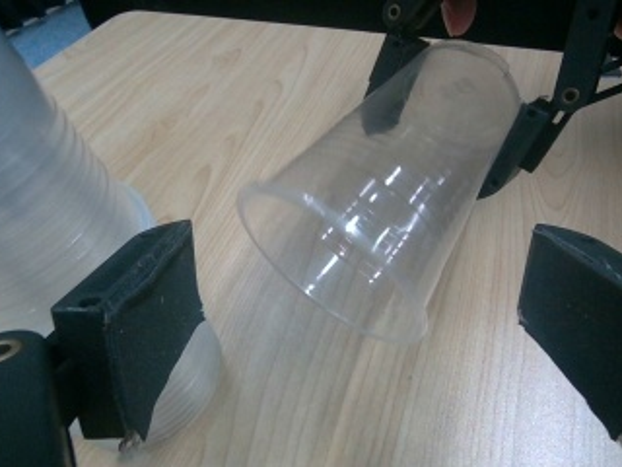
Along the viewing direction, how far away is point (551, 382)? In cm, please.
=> 18.1cm
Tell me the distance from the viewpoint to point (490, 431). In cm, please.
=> 17.1cm
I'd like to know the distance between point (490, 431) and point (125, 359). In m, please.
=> 0.158m
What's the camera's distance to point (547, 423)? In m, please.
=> 0.170m
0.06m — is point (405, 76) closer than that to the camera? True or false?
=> false
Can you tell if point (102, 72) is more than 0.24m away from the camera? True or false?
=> true
